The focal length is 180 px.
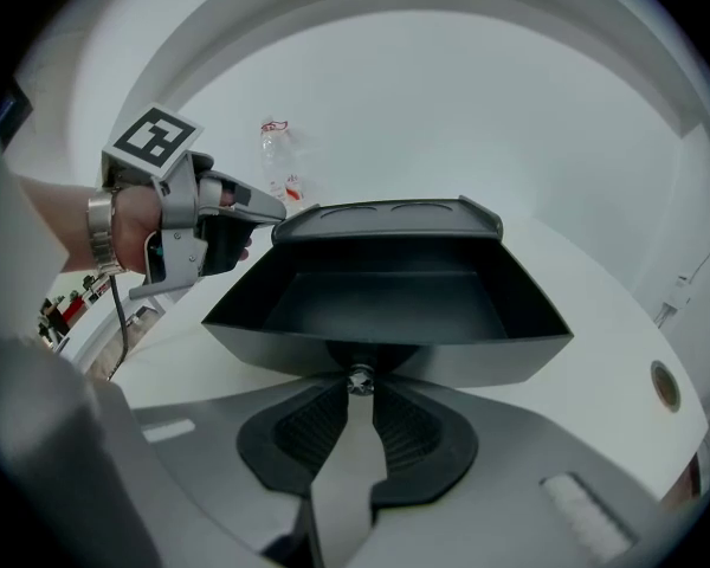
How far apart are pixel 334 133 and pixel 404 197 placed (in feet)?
0.808

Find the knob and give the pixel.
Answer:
(360,381)

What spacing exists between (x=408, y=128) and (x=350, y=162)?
16.7 centimetres

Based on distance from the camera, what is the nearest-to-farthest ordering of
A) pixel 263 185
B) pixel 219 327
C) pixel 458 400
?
pixel 458 400 → pixel 219 327 → pixel 263 185

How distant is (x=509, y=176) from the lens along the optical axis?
13.26 inches

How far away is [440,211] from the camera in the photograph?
0.185 meters

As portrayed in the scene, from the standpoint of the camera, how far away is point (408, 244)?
0.173m

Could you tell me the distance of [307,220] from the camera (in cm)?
22.0

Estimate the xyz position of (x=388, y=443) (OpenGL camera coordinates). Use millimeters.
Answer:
(18, -90, -79)

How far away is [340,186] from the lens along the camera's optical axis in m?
0.459

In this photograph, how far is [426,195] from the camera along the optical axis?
0.428 m

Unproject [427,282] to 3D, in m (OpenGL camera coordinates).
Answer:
(0.078, 0.002, -0.182)

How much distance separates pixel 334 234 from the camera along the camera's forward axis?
0.178 metres

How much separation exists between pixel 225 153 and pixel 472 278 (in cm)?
73.4

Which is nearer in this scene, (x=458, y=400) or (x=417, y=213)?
(x=458, y=400)

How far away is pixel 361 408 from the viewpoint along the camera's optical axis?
0.121m

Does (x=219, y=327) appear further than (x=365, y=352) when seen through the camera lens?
Yes

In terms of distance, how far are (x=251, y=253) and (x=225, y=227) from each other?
0.244 meters
